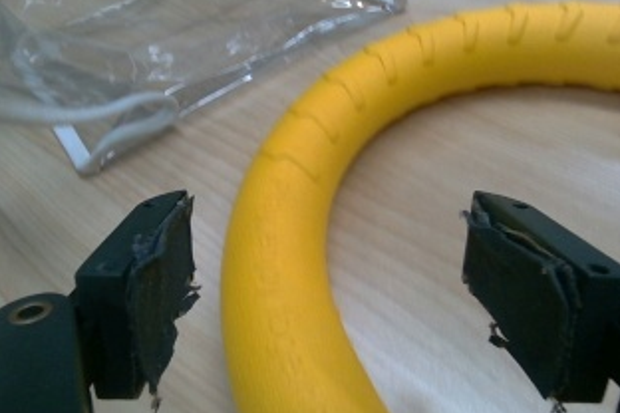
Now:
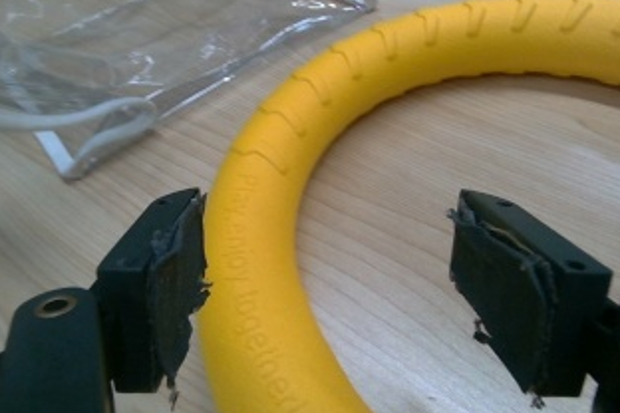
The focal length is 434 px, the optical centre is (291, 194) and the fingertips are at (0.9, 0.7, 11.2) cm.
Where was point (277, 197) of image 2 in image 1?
[308, 205]
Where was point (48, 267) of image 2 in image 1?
[62, 265]
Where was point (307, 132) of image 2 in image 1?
[339, 137]
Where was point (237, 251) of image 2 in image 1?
[268, 262]
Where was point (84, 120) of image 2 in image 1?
[104, 114]
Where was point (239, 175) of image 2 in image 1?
[269, 181]
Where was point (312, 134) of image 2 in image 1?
[345, 139]
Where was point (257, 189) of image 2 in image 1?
[288, 196]
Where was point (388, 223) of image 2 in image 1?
[421, 236]
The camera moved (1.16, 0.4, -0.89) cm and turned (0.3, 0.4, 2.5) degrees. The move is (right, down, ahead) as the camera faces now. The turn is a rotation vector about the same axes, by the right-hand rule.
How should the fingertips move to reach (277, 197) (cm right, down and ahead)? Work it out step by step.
Match in image 1: (308, 205)
Lens distortion: small
Without the rotation = (308, 205) rotated by (-0.3, -0.4, -2.5) degrees = (305, 207)
Parallax in x = 305 - 277 = 28 px
Pixels from centre = 305 - 291 = 14 px
Depth = (focal length * move right - pixels from centre * move ahead) / parallax = (434 * 1.16 - 14 * (-0.89)) / 28 = (503.44 - (-12.46)) / 28 = 515.9 / 28 = 18.4 cm
Right of the camera = (x - centre x) * depth / focal length = (277 - 291) * 18.4 / 434 = -0.6 cm
Down from the camera = (y - centre y) * depth / focal length = (197 - 194) * 18.4 / 434 = 0.1 cm
Offset = (right, down, depth) - fingertips = (-0.6, 0.1, 18.4) - (0.9, 0.7, 11.2) = (-1.5, -0.6, 7.2) cm
Between the fingers? no
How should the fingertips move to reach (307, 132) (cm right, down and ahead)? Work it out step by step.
Match in image 1: (339, 137)
Lens distortion: small
Without the rotation = (339, 137) rotated by (-0.3, -0.4, -2.5) degrees = (333, 137)
Parallax in x = 333 - 307 = 26 px
Pixels from centre = 333 - 291 = 42 px
Depth = (focal length * move right - pixels from centre * move ahead) / parallax = (434 * 1.16 - 42 * (-0.89)) / 26 = (503.44 - (-37.38)) / 26 = 540.82 / 26 = 20.8 cm
Right of the camera = (x - centre x) * depth / focal length = (307 - 291) * 20.8 / 434 = 0.8 cm
Down from the camera = (y - centre y) * depth / focal length = (132 - 194) * 20.8 / 434 = -3.0 cm
Offset = (right, down, depth) - fingertips = (0.8, -3.0, 20.8) - (0.9, 0.7, 11.2) = (-0.1, -3.7, 9.6) cm
Between the fingers? no
